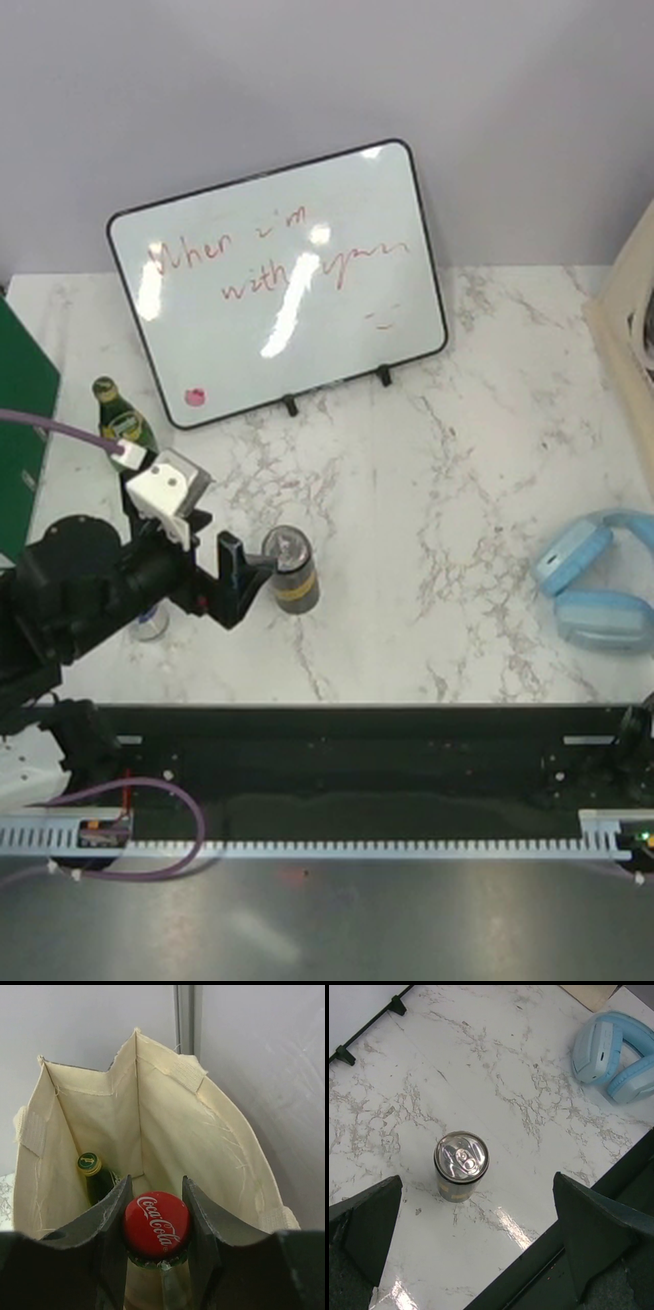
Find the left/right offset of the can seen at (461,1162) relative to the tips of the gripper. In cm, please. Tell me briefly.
1.5cm left, approximately.

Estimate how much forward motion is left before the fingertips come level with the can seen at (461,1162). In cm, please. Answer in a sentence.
It's 7.6cm.

